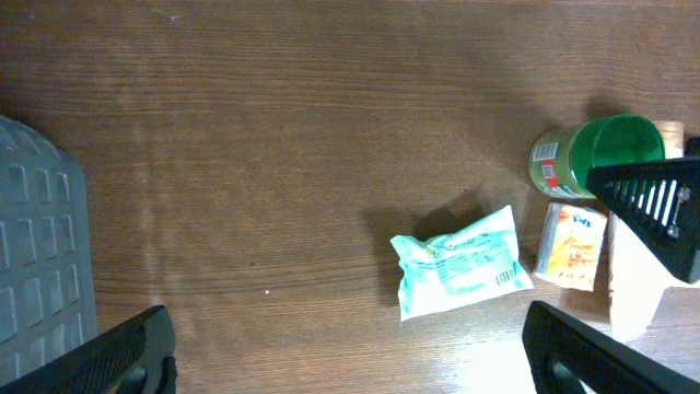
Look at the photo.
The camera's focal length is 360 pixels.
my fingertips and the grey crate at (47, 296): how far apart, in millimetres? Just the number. 243
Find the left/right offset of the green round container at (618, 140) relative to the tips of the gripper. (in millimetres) right 212
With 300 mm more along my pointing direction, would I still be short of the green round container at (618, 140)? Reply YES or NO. NO.
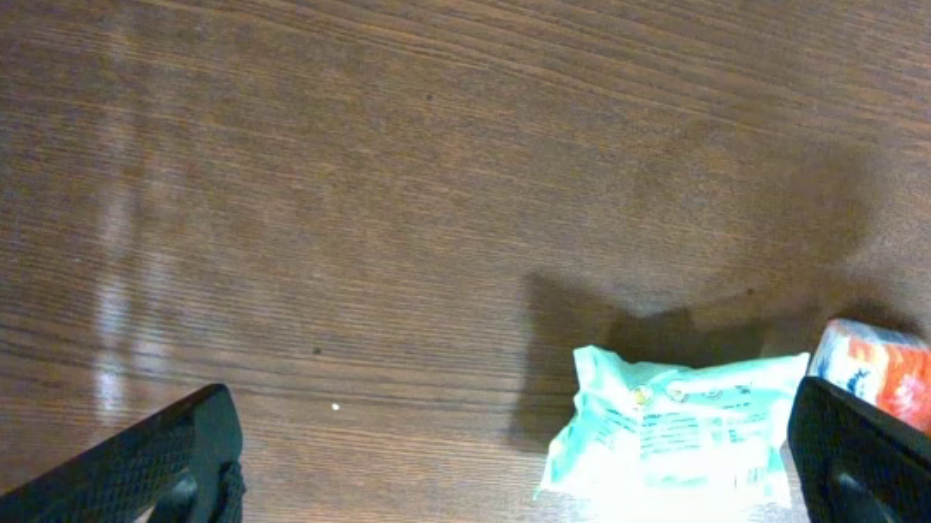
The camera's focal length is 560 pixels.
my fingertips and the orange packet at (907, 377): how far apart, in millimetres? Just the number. 280
